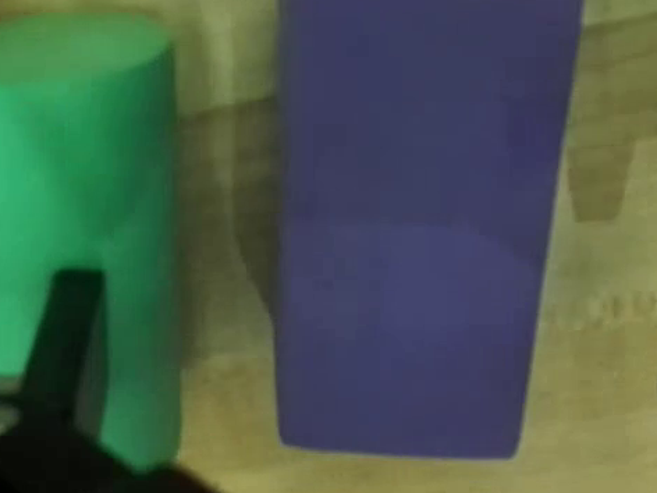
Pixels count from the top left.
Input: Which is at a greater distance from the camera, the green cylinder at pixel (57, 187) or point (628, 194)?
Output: Point (628, 194) is further.
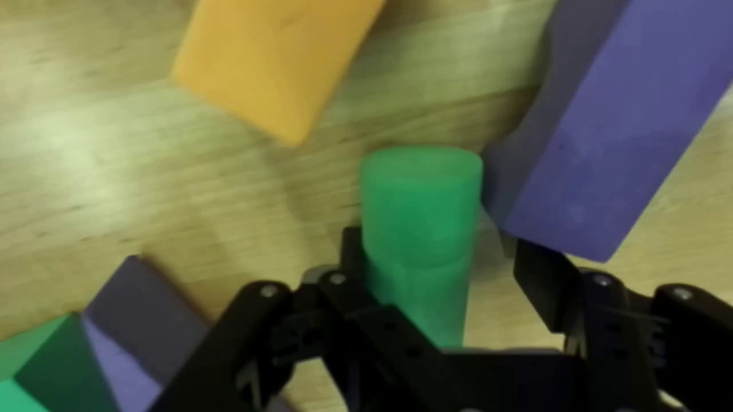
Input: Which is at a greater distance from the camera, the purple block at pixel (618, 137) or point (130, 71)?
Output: Point (130, 71) is further.
